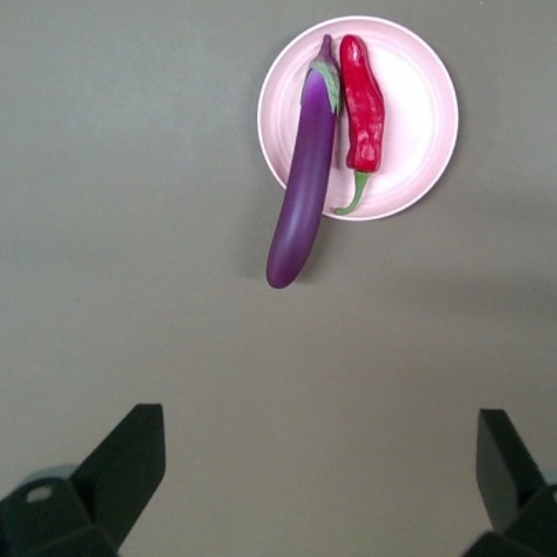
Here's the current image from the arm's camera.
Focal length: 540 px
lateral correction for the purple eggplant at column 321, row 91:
left
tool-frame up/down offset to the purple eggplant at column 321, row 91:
up by 17.1cm
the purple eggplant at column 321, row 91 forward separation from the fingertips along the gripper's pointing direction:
36.0cm
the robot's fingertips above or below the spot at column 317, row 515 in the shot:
above
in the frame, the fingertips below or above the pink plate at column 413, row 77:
below
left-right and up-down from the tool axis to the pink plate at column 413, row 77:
right by 6.8cm, up by 19.0cm
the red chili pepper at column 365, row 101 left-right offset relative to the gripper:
right by 1.9cm
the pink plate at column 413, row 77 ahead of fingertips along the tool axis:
38.9cm
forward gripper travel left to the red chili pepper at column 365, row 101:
36.4cm
